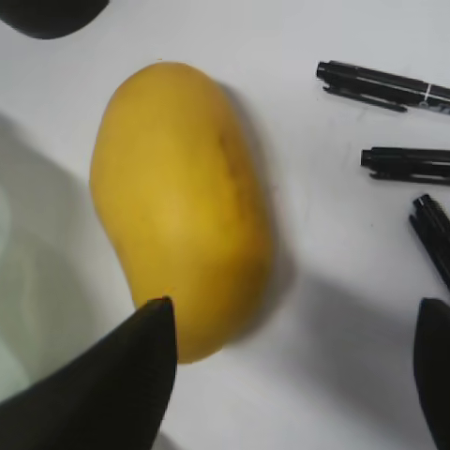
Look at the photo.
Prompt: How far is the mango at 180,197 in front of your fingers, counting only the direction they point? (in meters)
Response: The mango at 180,197: 0.054m.

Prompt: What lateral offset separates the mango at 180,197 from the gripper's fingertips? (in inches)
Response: Approximately 1.5in left.

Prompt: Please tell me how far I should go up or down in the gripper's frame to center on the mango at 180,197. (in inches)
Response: Move the gripper 0.8in up.

